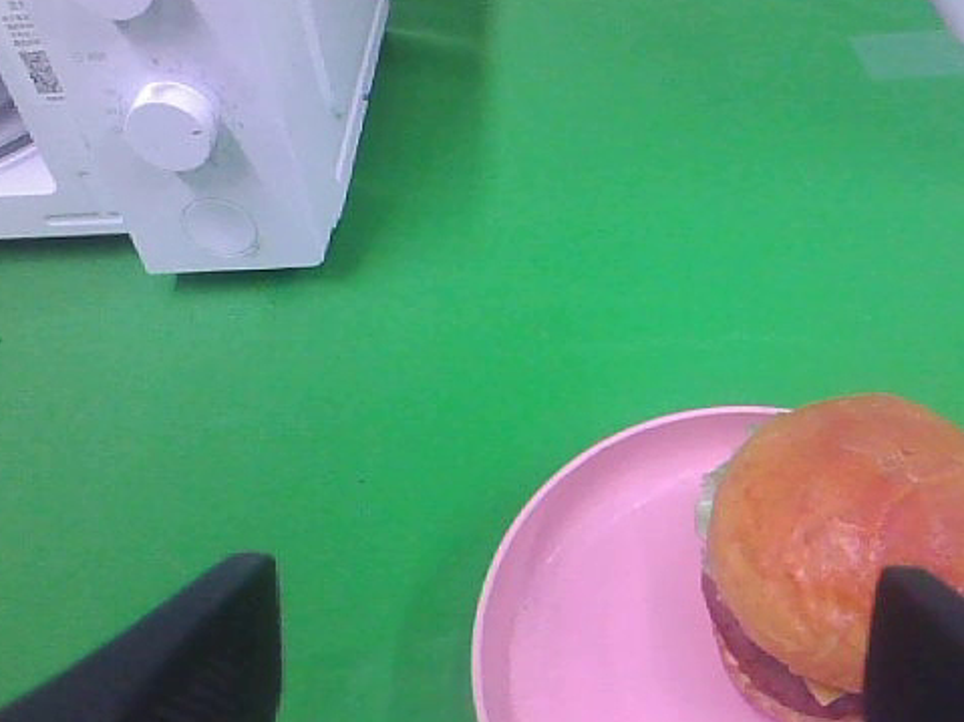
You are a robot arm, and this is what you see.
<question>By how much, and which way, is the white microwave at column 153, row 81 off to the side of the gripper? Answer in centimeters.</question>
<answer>left by 17.7cm</answer>
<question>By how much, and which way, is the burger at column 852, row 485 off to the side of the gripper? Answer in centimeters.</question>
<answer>right by 8.4cm</answer>
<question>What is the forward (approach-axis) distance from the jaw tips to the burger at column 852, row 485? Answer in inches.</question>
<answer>6.6in</answer>
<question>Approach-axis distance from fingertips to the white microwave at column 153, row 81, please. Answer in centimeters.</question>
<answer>35.6cm</answer>
